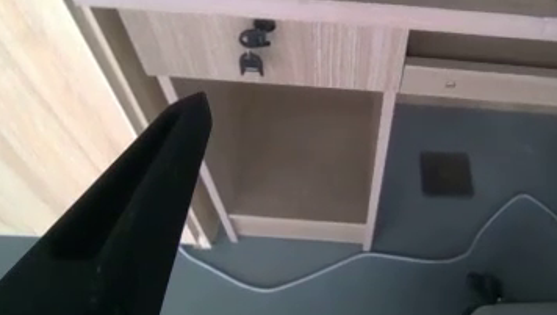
measured depth of point 363,66: 0.52 metres
distance to point 393,168 minus distance to point 235,39: 0.59 metres
point 274,130 distance from viewpoint: 1.02 metres
measured depth of point 2,3: 0.50 metres
sensor-to-point 348,8 distance: 0.44 metres
point 324,32 distance from viewpoint: 0.48 metres
